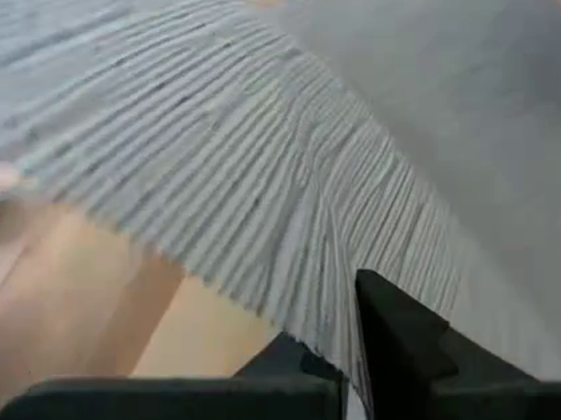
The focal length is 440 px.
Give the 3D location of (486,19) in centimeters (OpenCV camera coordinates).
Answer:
(13.1, -12.2, 26.6)

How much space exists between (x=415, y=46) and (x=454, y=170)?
0.084m

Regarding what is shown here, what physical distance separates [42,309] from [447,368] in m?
0.256

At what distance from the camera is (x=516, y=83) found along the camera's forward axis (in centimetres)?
25.7

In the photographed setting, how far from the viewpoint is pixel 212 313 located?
0.247 metres

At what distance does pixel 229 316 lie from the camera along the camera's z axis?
0.246 metres

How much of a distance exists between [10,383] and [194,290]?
0.113 m

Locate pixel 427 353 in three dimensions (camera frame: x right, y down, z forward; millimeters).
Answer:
(22, 22, 63)

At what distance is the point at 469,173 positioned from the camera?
0.245 meters

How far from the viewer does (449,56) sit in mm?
263

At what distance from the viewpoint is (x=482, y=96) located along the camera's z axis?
25.6cm

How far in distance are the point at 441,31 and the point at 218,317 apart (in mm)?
221

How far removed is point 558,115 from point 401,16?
0.115 meters

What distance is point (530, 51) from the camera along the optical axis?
0.260m

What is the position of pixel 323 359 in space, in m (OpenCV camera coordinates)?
(0.006, 0.022, 0.062)

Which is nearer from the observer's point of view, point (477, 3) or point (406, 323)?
point (406, 323)

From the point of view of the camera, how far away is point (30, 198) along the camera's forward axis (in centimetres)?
26.8

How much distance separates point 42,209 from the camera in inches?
10.49

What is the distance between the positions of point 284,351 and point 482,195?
213mm

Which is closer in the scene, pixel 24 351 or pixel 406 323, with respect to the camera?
pixel 406 323
